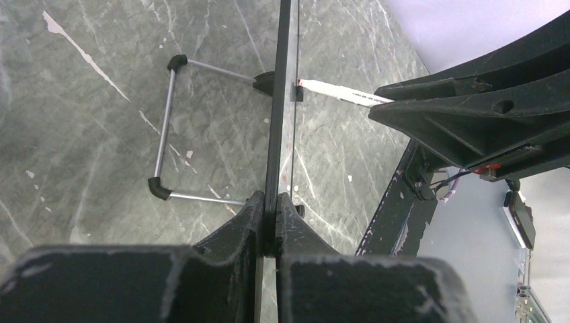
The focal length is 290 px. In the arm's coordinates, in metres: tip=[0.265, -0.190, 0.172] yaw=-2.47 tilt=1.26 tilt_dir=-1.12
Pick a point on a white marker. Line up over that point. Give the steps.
White marker: at (343, 93)
Spot straight below the gripper: (179, 223)
Error right in the picture ≈ 0.058 m
Error up in the picture ≈ 0.082 m
Picture right, in the arm's axes = (cos(yaw), sin(yaw)) = (cos(-2.47), sin(-2.47)) = (-0.783, -0.622)
Picture up, in the arm's axes = (-sin(yaw), cos(yaw)) = (0.622, -0.783)
Move = error right · picture right + error up · picture up = 0.058 · (-0.783, -0.622) + 0.082 · (0.622, -0.783) = (0.006, -0.100) m
New position = tip + move = (0.265, -0.190) + (0.006, -0.100) = (0.271, -0.290) m
Distance to move = √(0.006² + (-0.100)²) = 0.100 m
Lined up to begin with (within 0.02 m)? 0.100 ≥ 0.02, so no
